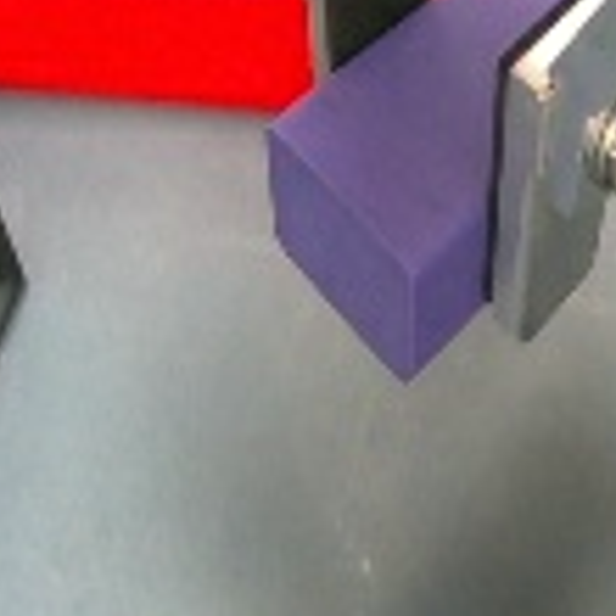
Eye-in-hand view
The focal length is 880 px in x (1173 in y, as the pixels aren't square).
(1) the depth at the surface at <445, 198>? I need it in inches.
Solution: 5.5 in.
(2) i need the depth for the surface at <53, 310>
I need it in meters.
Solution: 0.276 m.
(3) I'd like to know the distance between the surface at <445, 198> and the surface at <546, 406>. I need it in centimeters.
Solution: 11.8 cm.
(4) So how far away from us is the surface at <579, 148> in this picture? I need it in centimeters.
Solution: 12.1 cm.
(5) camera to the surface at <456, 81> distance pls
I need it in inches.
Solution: 6.0 in.
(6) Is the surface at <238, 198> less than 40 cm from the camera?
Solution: Yes.
